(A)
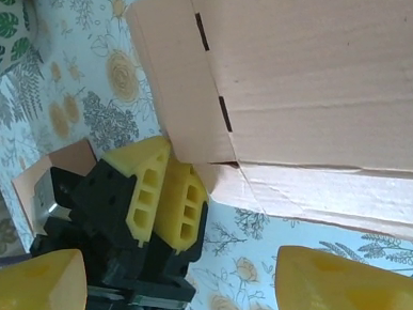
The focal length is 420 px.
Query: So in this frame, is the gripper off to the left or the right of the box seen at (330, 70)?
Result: Left.
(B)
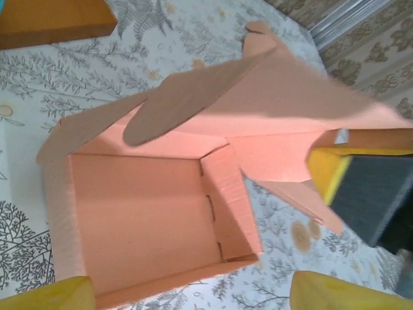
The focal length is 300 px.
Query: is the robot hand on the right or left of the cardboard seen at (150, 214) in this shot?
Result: Right.
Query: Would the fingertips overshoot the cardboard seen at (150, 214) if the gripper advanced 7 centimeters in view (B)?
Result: Nope.
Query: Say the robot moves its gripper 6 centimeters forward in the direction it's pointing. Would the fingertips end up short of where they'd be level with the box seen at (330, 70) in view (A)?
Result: Yep.
